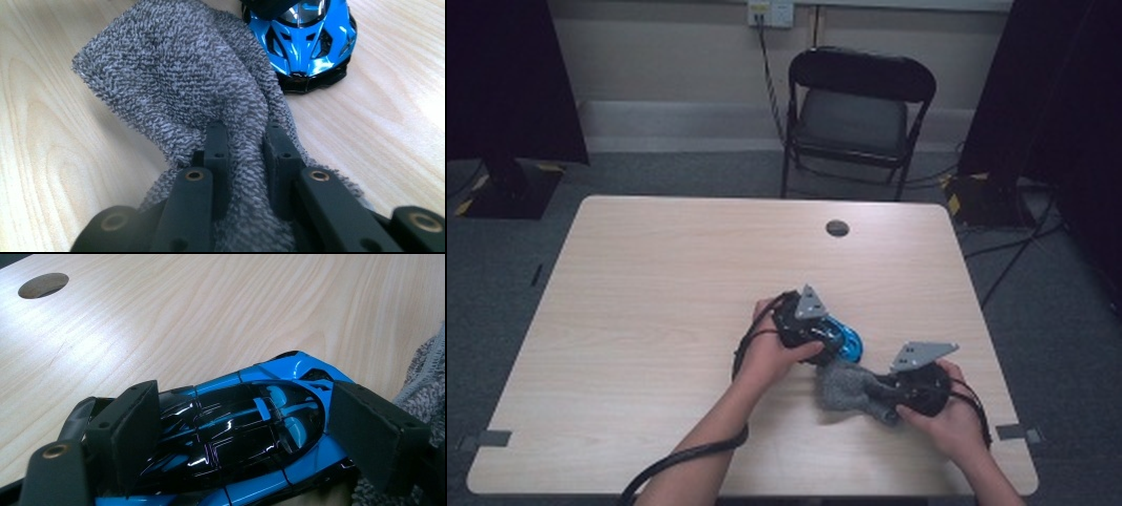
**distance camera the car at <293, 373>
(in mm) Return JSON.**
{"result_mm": 120}

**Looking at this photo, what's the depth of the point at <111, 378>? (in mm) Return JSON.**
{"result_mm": 158}

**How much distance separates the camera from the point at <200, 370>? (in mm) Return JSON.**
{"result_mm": 158}

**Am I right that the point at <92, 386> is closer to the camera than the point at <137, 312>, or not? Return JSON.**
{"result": true}

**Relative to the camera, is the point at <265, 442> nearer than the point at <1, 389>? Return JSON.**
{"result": true}

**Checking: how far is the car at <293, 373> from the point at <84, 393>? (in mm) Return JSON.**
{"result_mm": 134}

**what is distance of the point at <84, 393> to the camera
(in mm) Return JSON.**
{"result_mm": 151}

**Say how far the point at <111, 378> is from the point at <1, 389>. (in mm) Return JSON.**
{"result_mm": 77}

